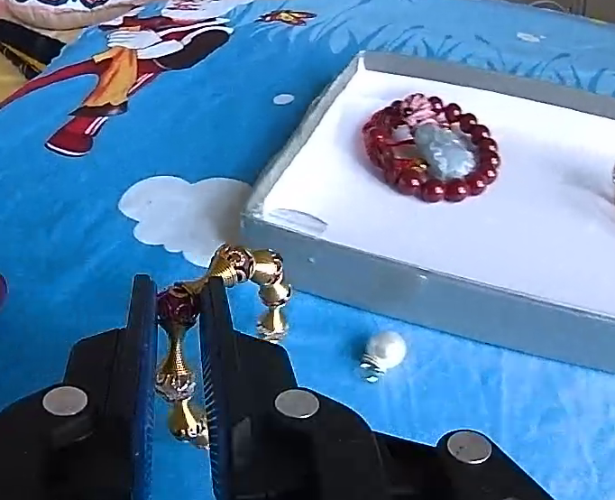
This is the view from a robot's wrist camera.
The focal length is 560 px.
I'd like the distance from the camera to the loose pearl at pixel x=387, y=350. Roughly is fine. Roughly 20 cm from the viewpoint.
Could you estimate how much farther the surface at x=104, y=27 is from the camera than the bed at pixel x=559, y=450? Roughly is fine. Around 26 cm, I think.
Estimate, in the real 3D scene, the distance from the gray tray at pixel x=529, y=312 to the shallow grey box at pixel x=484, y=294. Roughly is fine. roughly 2 cm
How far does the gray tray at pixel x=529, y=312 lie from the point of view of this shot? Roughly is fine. Depth: 19 cm.
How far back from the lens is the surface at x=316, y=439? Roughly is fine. It's about 8 cm away.
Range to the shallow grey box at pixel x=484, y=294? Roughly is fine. 19 cm or so.
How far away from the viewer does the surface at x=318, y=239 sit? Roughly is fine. Its depth is about 20 cm.
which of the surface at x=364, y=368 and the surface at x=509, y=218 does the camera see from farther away I think the surface at x=509, y=218.
